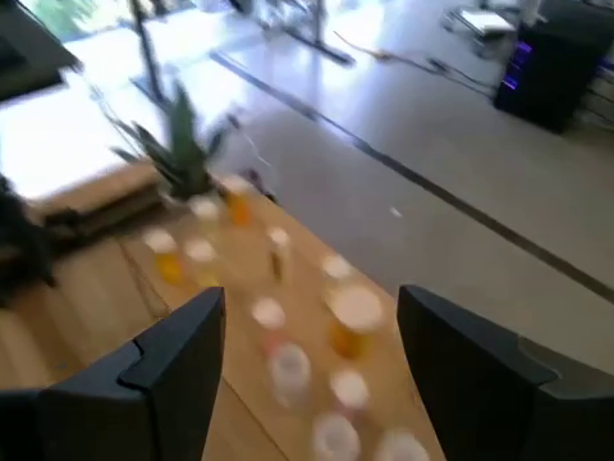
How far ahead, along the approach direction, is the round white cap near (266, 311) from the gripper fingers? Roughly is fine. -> 23 centimeters forward.
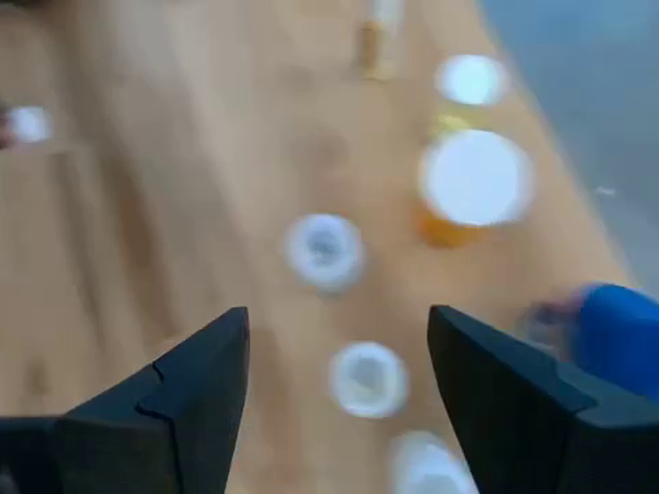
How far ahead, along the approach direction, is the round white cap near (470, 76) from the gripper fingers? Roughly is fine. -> 13 centimeters forward.
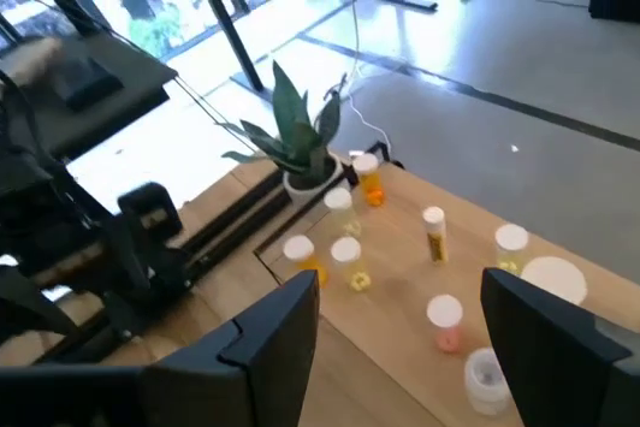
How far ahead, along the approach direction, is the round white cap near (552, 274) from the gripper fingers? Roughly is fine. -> 16 centimeters forward.
